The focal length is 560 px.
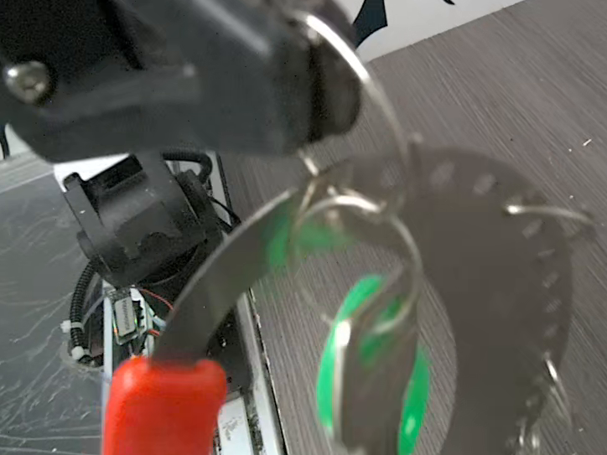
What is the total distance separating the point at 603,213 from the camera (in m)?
0.449

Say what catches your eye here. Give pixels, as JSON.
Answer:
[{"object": "keyring", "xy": [524, 260]}, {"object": "green plastic tag", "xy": [413, 409]}]

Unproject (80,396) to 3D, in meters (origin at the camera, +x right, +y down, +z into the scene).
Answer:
(-0.174, 0.124, 0.465)

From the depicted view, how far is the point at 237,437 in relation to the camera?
16.13 inches

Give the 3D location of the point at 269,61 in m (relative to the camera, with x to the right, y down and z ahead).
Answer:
(-0.003, -0.016, 0.058)

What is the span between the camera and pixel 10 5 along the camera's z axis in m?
0.094

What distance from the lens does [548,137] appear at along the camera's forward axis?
1.699 ft

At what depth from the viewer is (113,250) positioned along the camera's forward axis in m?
0.381

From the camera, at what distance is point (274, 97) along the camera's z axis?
0.061 m

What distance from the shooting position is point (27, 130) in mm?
112

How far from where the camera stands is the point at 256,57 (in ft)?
0.192
